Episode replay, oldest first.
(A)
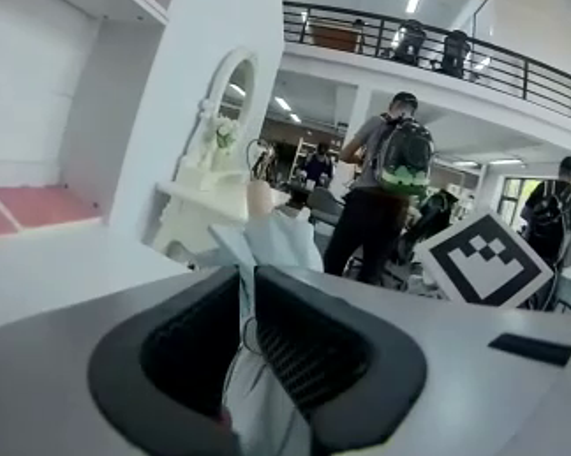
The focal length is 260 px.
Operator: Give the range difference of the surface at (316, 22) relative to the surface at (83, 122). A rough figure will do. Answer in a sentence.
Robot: I'd say 296 cm.
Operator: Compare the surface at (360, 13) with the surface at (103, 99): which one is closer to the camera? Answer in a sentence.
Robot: The surface at (103, 99) is nearer.
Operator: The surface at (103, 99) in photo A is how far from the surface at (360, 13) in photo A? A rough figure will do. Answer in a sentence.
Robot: I get 451 cm.
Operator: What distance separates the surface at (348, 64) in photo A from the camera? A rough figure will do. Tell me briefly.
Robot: Roughly 338 cm.
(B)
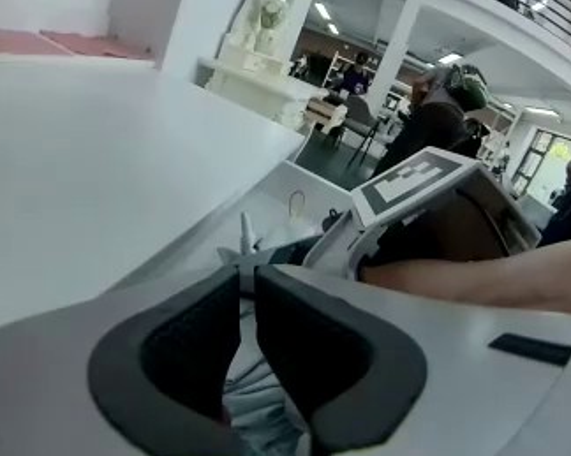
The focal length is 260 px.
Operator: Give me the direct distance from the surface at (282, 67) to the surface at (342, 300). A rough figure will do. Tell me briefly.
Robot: Close to 166 cm.
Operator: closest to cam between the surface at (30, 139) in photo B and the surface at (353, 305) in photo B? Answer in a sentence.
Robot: The surface at (353, 305) in photo B sits closer.
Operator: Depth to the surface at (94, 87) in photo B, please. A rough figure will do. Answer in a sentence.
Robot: The surface at (94, 87) in photo B sits about 27 cm away.
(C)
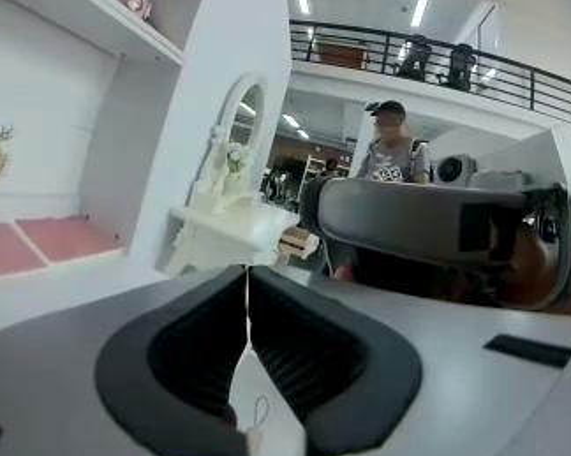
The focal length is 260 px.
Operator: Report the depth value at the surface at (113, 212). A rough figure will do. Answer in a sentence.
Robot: It's 61 cm away.
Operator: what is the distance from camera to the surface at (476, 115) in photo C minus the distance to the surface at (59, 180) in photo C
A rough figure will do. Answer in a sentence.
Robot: It's 291 cm deeper.
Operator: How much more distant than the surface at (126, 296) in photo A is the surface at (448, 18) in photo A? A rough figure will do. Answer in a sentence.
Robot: The surface at (448, 18) in photo A is farther by 372 cm.
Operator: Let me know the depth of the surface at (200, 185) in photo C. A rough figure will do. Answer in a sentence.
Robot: That's 124 cm.
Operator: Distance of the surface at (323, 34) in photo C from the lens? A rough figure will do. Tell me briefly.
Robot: Roughly 360 cm.
